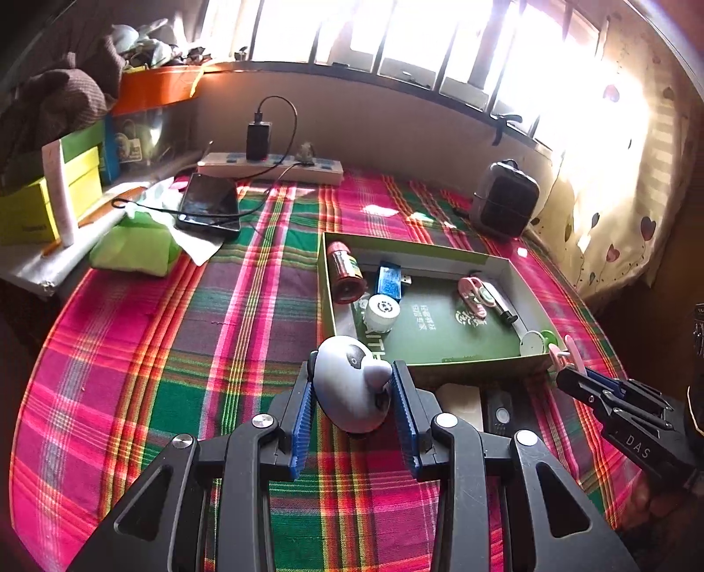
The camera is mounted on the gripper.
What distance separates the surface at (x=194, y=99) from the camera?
around 0.399 m
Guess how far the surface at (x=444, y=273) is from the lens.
around 0.304 m
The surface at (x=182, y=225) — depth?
around 0.229 m
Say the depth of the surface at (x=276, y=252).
around 0.265 m
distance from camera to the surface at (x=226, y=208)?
around 0.289 m
